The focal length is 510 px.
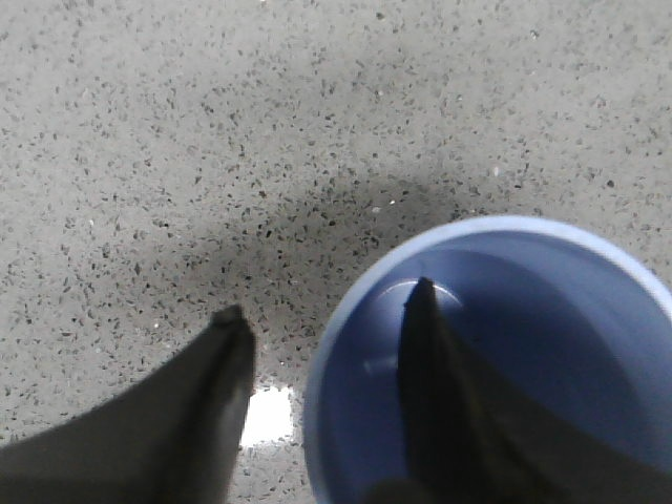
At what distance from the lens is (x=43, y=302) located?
20.2 cm

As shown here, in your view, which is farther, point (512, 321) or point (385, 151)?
point (385, 151)

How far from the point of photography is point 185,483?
7.6 centimetres

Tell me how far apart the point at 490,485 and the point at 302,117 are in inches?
6.46

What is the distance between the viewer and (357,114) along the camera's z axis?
0.211 m

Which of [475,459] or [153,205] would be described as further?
[153,205]

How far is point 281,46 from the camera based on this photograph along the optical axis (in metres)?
0.214

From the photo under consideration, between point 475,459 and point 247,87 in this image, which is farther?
point 247,87

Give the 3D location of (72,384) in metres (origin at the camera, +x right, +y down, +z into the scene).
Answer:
(-0.101, 0.060, 0.199)

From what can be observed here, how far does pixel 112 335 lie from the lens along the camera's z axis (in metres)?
0.201

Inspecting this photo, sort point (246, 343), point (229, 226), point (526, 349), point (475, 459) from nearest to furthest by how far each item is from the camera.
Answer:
1. point (475, 459)
2. point (246, 343)
3. point (526, 349)
4. point (229, 226)

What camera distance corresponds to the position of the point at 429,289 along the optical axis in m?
0.120

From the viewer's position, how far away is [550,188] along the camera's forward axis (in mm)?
209

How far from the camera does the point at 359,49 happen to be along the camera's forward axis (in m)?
0.214

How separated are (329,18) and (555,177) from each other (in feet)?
0.373

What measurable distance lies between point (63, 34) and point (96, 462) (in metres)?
0.203

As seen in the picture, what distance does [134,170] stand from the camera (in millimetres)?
207

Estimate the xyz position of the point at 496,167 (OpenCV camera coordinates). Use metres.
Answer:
(0.065, -0.025, 0.210)

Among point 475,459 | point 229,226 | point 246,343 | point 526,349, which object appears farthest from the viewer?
point 229,226

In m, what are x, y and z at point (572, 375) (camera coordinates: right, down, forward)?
(0.066, 0.041, 0.146)

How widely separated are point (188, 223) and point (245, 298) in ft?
0.124

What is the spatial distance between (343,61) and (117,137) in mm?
97
